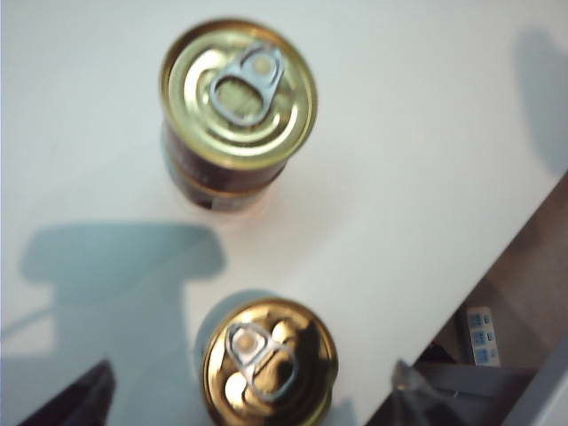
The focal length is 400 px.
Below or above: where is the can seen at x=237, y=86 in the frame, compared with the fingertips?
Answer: above
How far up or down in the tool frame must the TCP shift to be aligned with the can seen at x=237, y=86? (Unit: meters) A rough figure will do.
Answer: up: 0.05
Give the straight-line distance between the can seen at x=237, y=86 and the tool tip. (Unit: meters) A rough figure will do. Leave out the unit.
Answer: 0.09
